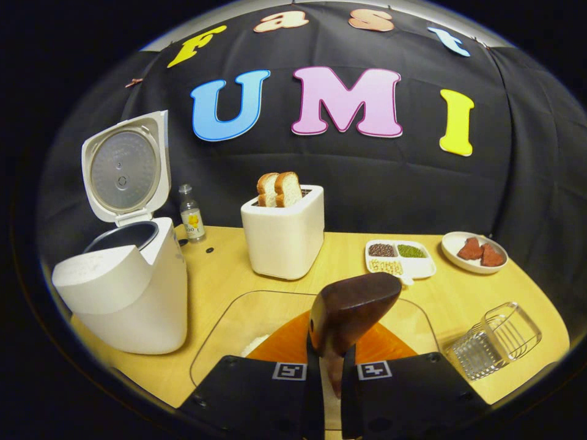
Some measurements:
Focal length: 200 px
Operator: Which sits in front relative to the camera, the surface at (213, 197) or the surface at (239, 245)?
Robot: The surface at (239, 245) is nearer the lens.
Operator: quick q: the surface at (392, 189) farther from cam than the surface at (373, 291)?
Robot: Yes
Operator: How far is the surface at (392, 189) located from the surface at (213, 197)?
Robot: Roughly 0.643 meters in a straight line.
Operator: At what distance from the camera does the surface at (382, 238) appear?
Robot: Somewhere near 0.525 meters.
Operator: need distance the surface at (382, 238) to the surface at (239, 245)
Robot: roughly 0.414 meters
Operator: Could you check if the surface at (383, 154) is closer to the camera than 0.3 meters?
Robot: No
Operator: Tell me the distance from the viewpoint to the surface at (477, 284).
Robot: Approximately 0.255 meters.
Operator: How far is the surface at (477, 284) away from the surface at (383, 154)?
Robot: That's roughly 0.511 meters.
